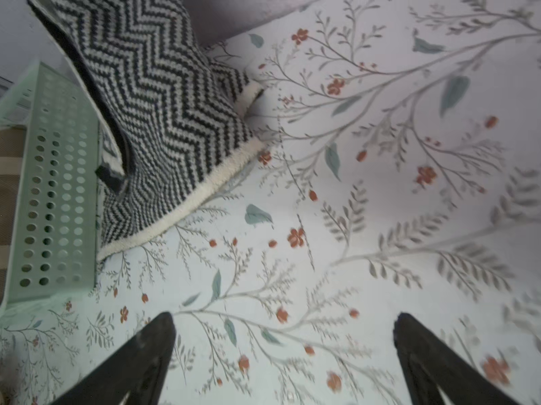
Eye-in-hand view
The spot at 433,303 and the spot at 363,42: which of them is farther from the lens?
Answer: the spot at 363,42
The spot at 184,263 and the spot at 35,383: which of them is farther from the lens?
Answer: the spot at 35,383
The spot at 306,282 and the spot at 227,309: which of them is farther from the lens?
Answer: the spot at 227,309
